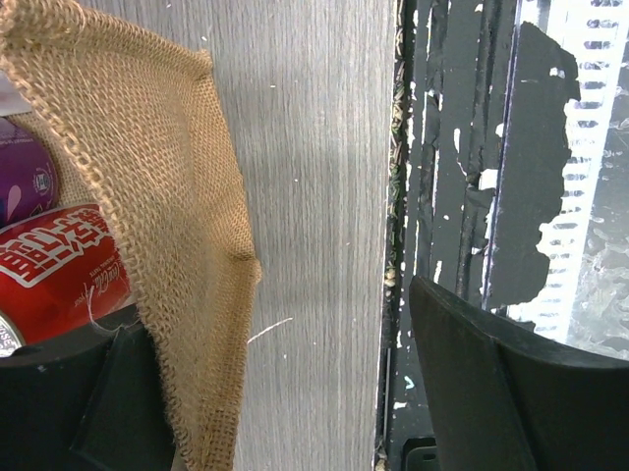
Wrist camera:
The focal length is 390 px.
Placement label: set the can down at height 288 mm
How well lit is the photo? Fairly well lit, with dark gripper fingers
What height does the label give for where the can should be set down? The label gives a height of 288 mm.
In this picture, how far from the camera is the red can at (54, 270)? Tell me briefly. 155 mm or so.
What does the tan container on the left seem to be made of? Woven fabric, like burlap
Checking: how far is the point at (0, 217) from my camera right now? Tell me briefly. Roughly 177 mm from the viewpoint.
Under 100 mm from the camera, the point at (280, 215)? no
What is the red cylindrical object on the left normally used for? It is normally used to hold a drink.
